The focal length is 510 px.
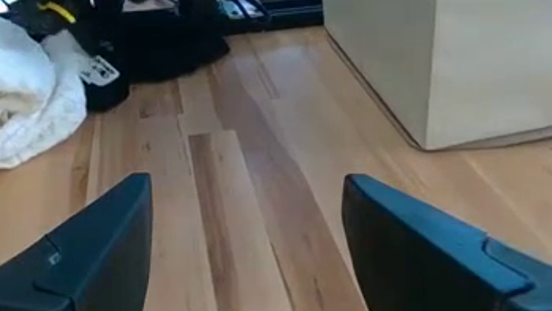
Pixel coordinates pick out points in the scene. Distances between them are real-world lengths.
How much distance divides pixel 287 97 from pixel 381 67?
98 mm

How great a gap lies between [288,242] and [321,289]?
44 mm

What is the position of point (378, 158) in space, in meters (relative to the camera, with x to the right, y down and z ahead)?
(0.085, 0.001, 0.445)

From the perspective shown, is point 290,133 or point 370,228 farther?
point 290,133

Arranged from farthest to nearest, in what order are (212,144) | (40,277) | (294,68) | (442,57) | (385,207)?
(294,68) → (212,144) → (442,57) → (385,207) → (40,277)

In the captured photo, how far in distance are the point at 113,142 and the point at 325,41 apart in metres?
0.307

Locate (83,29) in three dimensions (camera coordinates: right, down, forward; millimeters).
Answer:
(-198, -130, 499)

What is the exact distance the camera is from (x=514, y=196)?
1.340 ft

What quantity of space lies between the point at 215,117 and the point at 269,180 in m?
0.111

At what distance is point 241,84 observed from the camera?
1.821 ft

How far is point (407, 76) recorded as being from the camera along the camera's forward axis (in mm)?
450

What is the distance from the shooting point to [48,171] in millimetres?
428

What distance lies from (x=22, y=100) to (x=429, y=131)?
339 millimetres

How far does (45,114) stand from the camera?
1.405 feet

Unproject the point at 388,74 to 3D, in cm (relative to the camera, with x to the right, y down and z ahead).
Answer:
(10.4, -7.6, 48.9)

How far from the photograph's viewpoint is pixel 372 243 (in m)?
0.096

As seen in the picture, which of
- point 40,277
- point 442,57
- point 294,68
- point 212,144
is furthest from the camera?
point 294,68

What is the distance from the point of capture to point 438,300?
77mm

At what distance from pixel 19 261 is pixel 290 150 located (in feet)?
1.283

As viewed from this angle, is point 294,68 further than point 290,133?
Yes

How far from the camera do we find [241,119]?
49.7cm

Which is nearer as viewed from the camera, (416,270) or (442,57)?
(416,270)

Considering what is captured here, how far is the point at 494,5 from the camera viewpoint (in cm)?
38.2
